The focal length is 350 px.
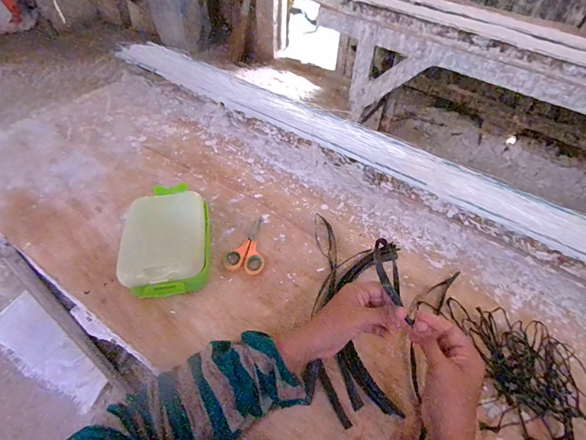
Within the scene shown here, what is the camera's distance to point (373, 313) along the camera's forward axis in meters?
0.417

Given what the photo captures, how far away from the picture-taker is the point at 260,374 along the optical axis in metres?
0.373

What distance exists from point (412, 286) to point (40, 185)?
2.221ft

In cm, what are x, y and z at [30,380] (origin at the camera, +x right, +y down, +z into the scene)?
(-87.5, 53.5, 116.2)

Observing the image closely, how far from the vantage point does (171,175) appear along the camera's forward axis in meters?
0.679

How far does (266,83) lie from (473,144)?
60.87 inches

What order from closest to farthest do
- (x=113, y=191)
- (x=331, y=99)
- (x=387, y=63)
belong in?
(x=113, y=191), (x=387, y=63), (x=331, y=99)

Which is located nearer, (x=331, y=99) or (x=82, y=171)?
(x=82, y=171)

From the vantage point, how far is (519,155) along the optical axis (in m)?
2.130

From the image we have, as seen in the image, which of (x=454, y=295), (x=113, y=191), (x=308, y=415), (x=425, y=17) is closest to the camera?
(x=308, y=415)

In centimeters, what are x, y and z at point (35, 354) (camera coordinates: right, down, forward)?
(-88.3, 45.9, 119.7)

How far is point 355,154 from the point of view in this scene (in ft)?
2.207

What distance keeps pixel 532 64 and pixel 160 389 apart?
141.8 centimetres

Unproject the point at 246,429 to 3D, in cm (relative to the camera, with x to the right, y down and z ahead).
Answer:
(-5.1, 23.2, 38.8)

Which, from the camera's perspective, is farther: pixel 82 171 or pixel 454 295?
pixel 82 171

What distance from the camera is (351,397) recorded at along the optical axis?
0.425 meters

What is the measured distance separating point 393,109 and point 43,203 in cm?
201.4

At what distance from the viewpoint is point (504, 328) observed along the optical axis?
0.496m

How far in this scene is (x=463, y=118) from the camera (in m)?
2.333

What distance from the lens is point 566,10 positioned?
5.850 ft

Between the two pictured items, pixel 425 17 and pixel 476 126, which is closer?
pixel 425 17

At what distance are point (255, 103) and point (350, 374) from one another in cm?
58.6

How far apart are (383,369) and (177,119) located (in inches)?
26.55
